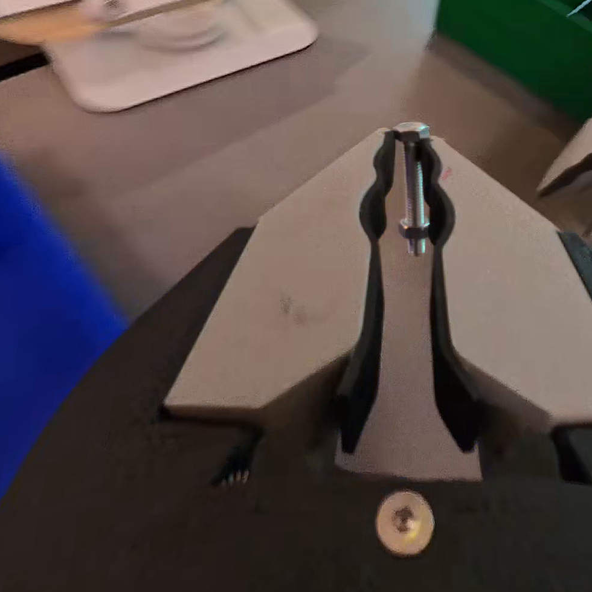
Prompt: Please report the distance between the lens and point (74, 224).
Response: About 15.0 in from the camera.

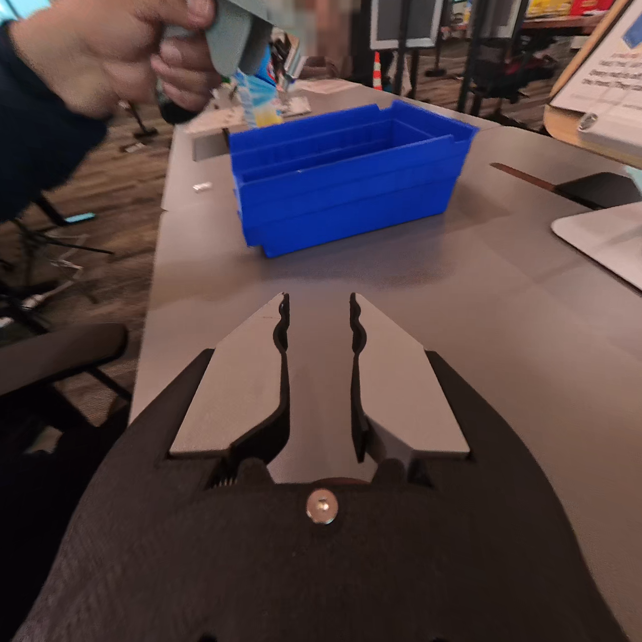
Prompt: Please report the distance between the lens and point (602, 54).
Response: About 9.5 in from the camera.

